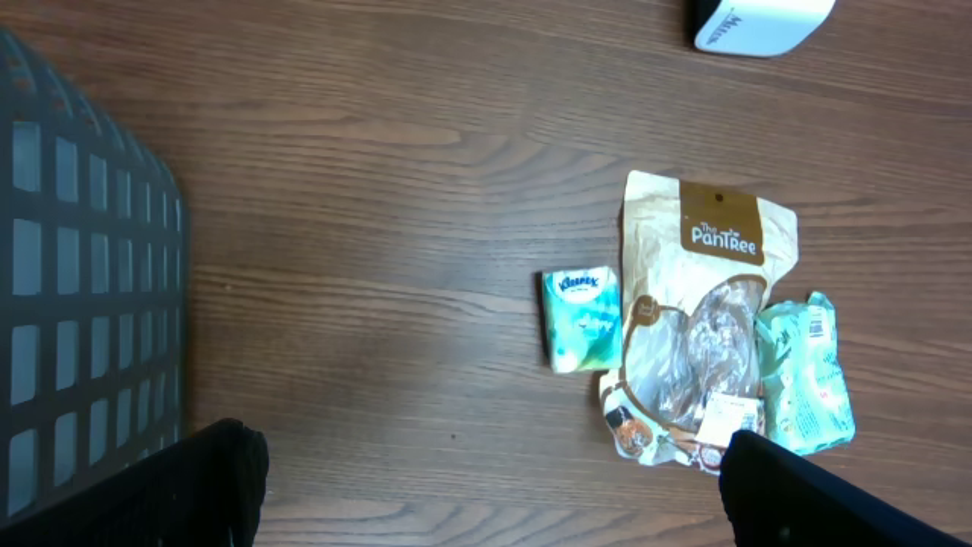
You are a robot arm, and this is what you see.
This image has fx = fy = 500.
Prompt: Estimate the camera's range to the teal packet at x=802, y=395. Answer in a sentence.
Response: The z-distance from the camera to the teal packet at x=802, y=395 is 0.39 m.

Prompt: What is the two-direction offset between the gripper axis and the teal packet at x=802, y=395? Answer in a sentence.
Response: The alignment correction needed for the teal packet at x=802, y=395 in the gripper frame is 0.25 m right and 0.19 m down.

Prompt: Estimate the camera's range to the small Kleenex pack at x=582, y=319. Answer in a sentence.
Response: The z-distance from the camera to the small Kleenex pack at x=582, y=319 is 0.36 m.

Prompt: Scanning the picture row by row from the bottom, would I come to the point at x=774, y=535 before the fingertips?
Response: Yes.

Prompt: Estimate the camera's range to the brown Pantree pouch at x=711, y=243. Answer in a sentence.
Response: The z-distance from the camera to the brown Pantree pouch at x=711, y=243 is 0.38 m.

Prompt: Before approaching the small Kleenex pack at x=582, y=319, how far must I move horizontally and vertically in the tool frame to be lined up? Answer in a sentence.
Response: In the gripper frame, pointing the fingers straight at the small Kleenex pack at x=582, y=319 calls for a shift of 0.07 m right and 0.12 m down.

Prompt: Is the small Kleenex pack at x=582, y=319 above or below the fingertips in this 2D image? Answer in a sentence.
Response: The small Kleenex pack at x=582, y=319 appears above the fingertips in the 2D image.

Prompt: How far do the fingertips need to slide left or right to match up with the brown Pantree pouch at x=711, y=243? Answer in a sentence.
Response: The lateral move that lines the hand up with the brown Pantree pouch at x=711, y=243 is 0.17 m right.

